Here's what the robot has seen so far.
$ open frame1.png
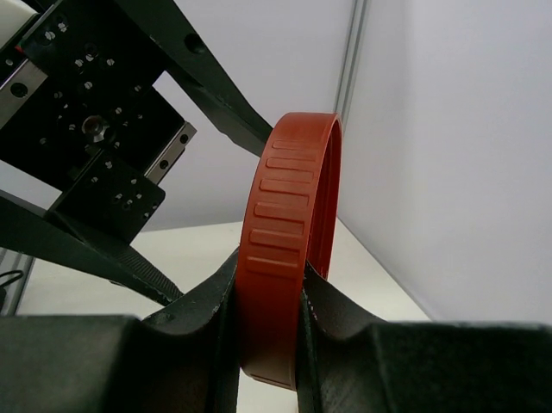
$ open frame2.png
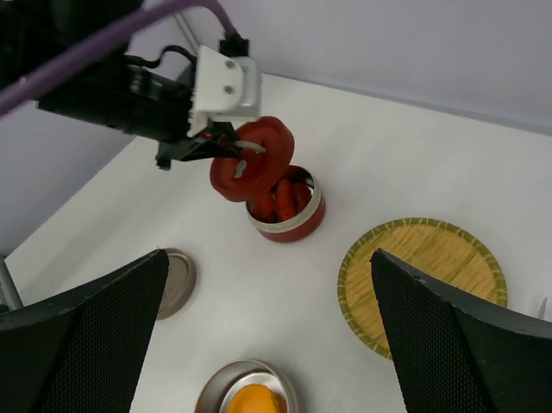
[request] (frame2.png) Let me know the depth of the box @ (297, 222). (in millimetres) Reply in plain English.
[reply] Close to 459 millimetres.
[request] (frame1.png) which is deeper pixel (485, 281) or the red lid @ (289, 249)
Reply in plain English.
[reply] Farther: pixel (485, 281)
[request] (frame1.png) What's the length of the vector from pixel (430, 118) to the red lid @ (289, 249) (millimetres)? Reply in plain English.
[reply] Approximately 615 millimetres.
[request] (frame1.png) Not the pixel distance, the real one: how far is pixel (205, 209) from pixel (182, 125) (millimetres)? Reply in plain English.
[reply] Looks like 684 millimetres.
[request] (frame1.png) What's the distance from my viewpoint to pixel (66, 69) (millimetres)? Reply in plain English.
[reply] Maybe 141 millimetres.
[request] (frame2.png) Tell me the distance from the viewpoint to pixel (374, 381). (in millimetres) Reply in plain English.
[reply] 358 millimetres from the camera.
